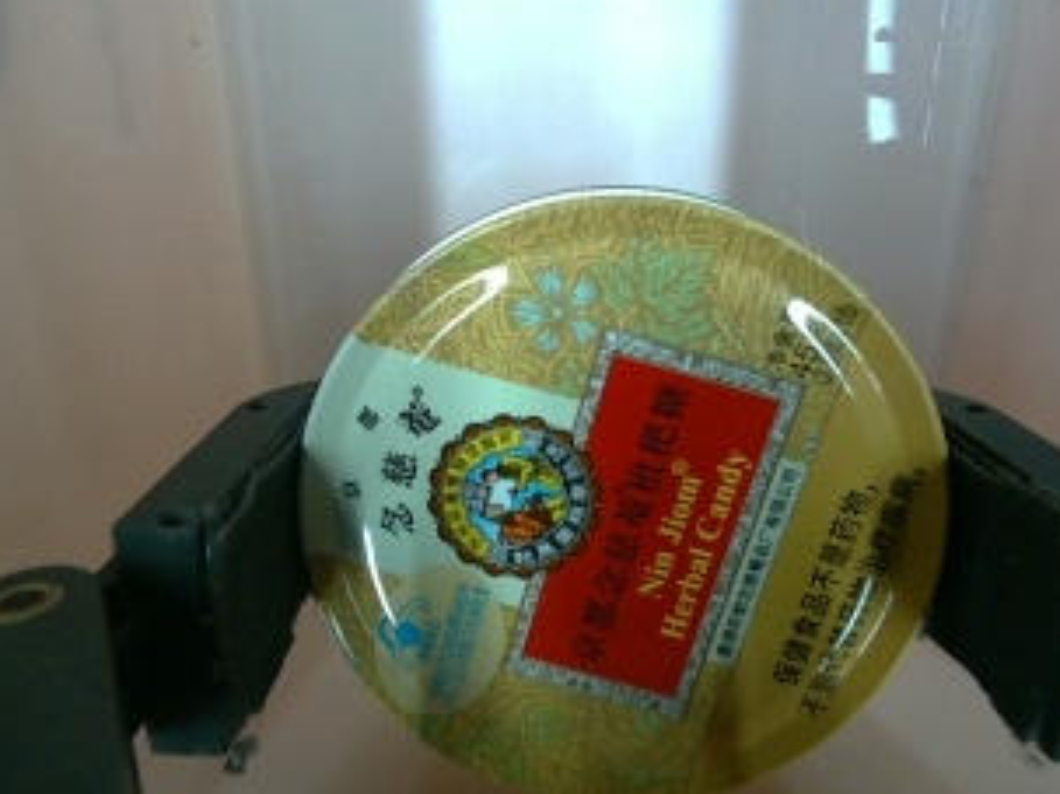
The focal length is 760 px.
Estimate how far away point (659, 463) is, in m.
0.070
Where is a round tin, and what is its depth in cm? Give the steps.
Position in the image: (624, 452)
Edges: (306, 491), (942, 491)
Apparent span = 942 - 306 = 636 px
Real span ~ 6.1 cm
Depth = focal length * real span / apparent span = 760 * 6.1 / 636 = 7.3 cm
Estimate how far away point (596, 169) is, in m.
0.147
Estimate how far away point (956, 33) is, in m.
0.139
